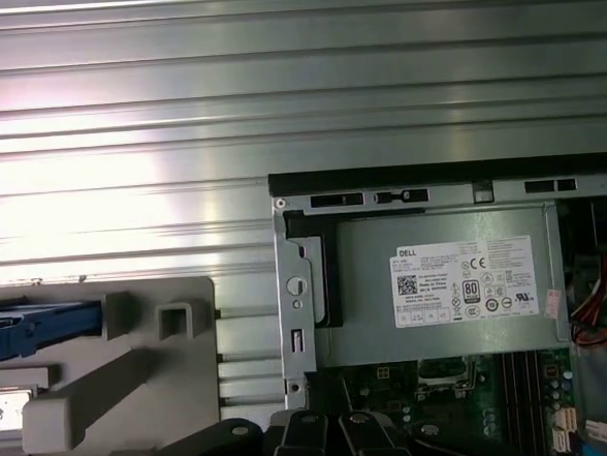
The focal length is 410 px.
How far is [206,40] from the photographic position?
38.8cm

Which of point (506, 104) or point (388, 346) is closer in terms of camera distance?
point (388, 346)

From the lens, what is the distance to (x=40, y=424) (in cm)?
21.9

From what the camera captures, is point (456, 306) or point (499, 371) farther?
point (499, 371)

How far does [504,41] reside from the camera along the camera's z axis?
0.39m

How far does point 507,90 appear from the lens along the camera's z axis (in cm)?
39.1

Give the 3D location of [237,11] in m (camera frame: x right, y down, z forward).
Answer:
(-0.063, -0.206, 0.390)

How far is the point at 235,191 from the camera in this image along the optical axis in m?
0.38

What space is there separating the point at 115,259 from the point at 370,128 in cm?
26.6

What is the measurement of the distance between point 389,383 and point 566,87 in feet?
1.06

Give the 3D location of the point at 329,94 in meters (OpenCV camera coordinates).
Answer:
(0.025, -0.125, 0.387)

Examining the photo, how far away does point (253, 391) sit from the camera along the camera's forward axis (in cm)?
36.4

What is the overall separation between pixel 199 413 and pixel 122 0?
1.287 ft

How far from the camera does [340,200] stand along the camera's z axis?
0.21 meters

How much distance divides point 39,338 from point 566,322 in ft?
1.01

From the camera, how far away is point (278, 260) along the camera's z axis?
0.661 feet

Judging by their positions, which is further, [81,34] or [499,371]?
[81,34]
